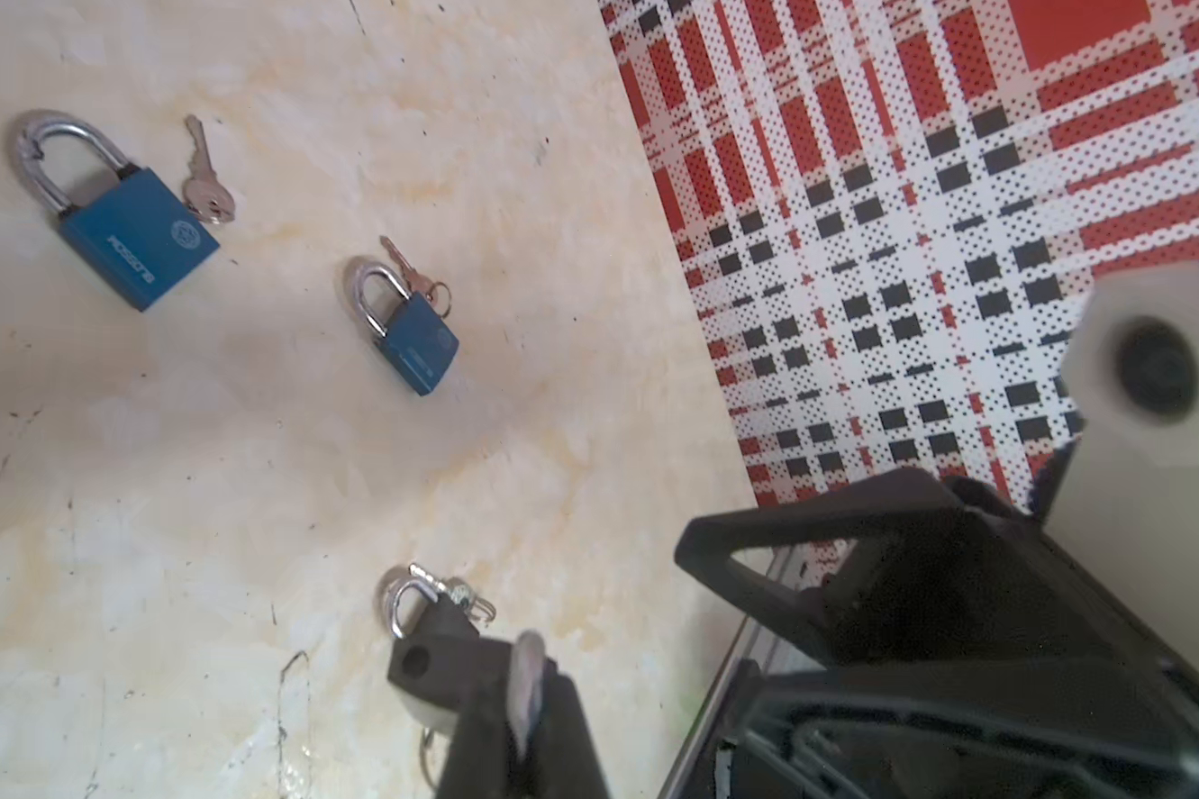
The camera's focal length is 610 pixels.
**Question:** With the gripper camera view in mind, would the padlock @ (x=137, y=233) be narrower than 2 cm? (Y/N)
**Answer:** N.

**Question:** If the key @ (x=209, y=200) marks the destination, how far should the padlock @ (x=137, y=233) travel left/right, up/down and forward/back as the camera sees it? (Unit: cm)
**Answer:** Right 0.6 cm, up 2.0 cm, forward 3.6 cm.

